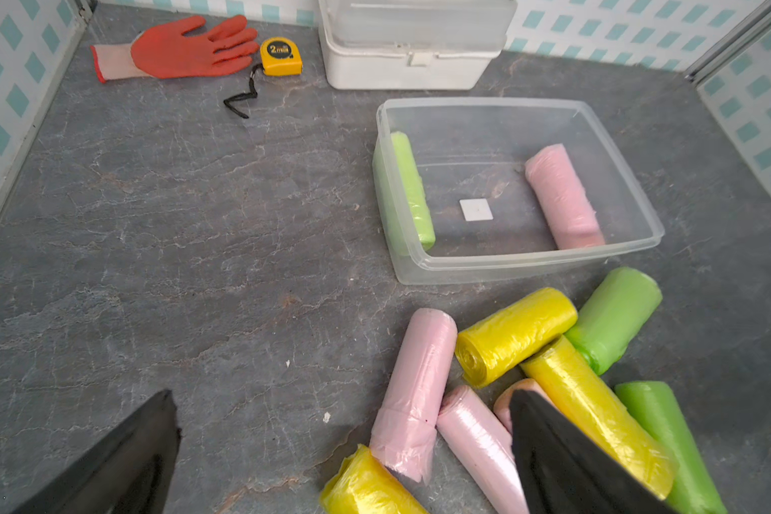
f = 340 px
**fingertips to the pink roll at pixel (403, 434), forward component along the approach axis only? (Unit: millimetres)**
Approx. 112 mm.

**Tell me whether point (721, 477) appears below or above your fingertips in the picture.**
Point (721, 477) appears below the fingertips in the picture.

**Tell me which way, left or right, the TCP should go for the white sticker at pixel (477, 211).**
Right, no doubt.

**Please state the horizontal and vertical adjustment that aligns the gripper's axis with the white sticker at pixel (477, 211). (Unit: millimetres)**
To center the white sticker at pixel (477, 211) on the tool axis, the gripper moves 184 mm right and 103 mm down.

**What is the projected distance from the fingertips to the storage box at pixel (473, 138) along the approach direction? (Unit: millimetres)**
395 mm.

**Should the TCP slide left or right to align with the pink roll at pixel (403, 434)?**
Right!

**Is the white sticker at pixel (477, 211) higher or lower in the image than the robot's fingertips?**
In the image, the white sticker at pixel (477, 211) appears higher than the robot's fingertips.

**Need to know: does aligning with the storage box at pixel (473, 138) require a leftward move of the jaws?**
nope

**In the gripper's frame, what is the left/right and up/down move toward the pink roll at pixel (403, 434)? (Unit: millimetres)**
To center the pink roll at pixel (403, 434) on the tool axis, the gripper moves 53 mm right and 183 mm down.

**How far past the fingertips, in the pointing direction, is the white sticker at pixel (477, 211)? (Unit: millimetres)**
The white sticker at pixel (477, 211) is 345 mm ahead.

